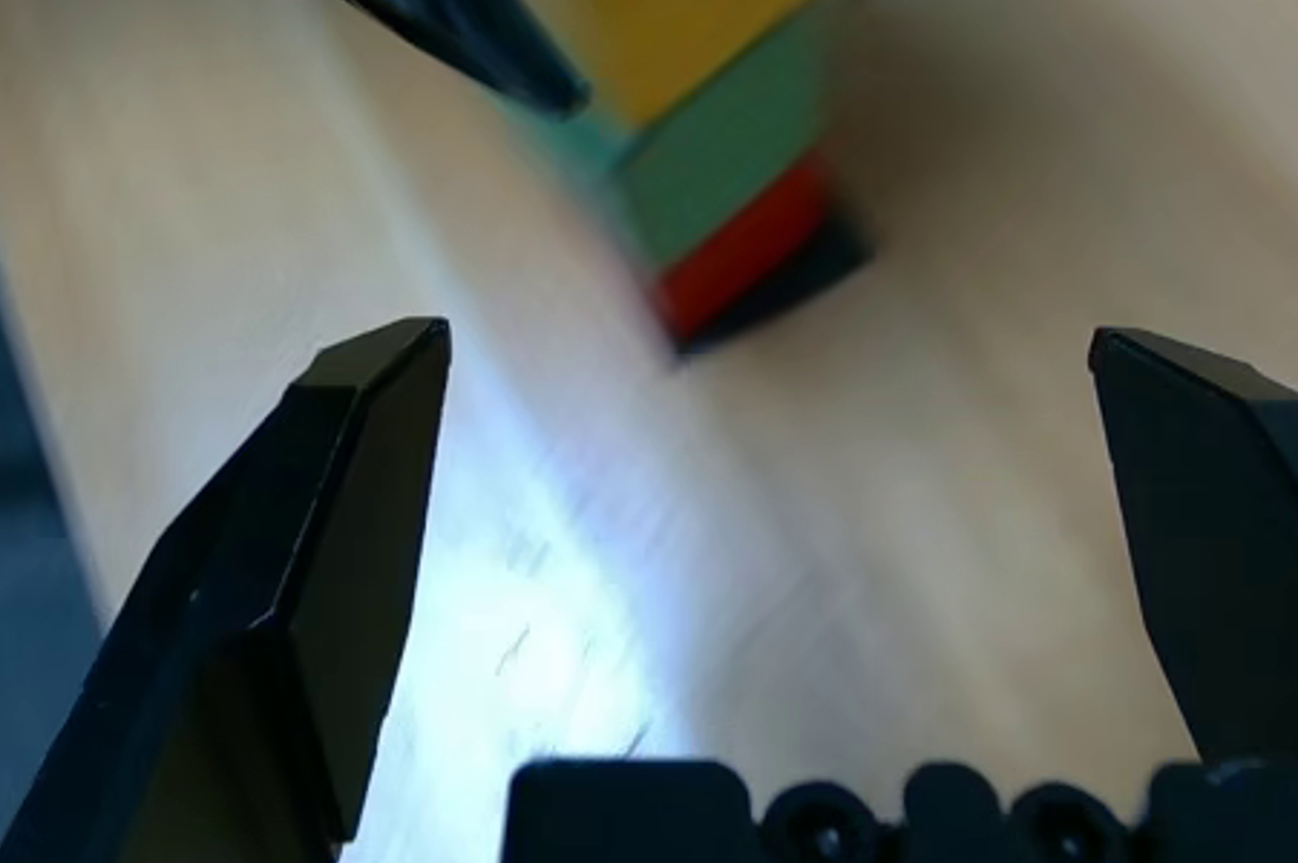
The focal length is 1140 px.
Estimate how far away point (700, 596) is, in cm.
21.7
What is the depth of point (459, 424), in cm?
23.8
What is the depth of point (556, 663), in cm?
21.5
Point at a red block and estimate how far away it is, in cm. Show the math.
Position in the image: (778, 222)
Edges: (662, 319), (825, 182)
Size in the image = sqrt((825 - 662)**2 + (319 - 182)**2) = 213 px
Physical size ~ 4.3 cm
Distance from the camera = focal length * physical size / size in the image = 1140 * 4.3 / 213 = 23.0 cm
